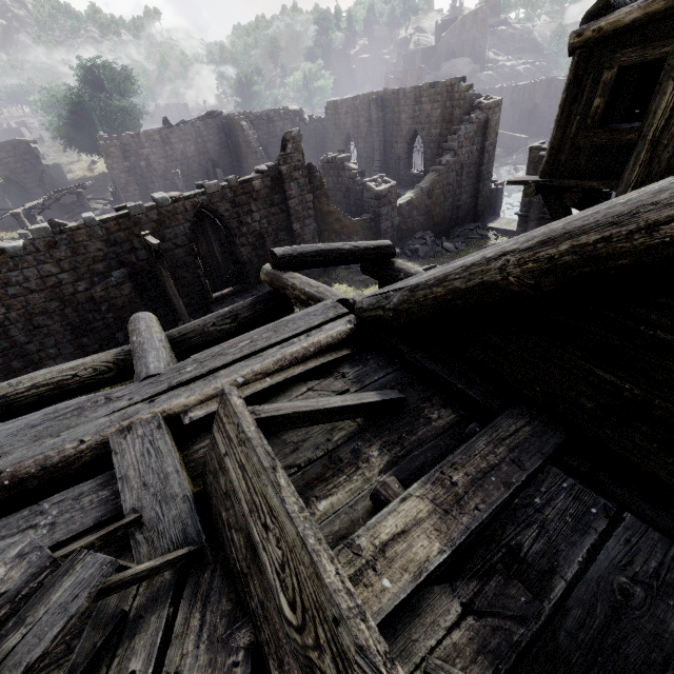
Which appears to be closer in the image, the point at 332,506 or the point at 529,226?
the point at 332,506

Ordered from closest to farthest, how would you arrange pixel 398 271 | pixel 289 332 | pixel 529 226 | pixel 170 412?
pixel 170 412, pixel 289 332, pixel 398 271, pixel 529 226

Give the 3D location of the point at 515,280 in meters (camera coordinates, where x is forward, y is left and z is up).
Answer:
(1.90, -1.00, 0.32)

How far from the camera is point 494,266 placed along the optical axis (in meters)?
2.01

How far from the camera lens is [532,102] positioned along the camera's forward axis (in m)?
52.1

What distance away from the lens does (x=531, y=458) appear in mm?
2107

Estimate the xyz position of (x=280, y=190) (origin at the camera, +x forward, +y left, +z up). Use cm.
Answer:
(1547, 259, 674)

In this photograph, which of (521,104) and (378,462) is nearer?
(378,462)

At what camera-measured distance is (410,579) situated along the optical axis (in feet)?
5.30

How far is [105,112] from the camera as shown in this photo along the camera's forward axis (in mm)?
36188

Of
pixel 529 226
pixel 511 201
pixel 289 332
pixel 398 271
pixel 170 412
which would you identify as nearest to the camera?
pixel 170 412

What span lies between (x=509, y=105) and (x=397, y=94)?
41.1 meters

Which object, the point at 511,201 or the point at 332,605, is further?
the point at 511,201

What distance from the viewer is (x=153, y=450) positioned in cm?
250

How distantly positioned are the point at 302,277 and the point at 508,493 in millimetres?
3849

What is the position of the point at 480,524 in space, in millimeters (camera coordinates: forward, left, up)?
(1853, -790, -1033)

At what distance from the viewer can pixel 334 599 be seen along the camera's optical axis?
1074 millimetres

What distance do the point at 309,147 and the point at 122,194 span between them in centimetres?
1875

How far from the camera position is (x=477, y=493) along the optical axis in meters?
1.95

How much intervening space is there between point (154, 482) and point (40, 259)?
13.1 m

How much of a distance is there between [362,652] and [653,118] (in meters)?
6.71

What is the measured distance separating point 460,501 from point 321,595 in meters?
1.09

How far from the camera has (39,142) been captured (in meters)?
69.7
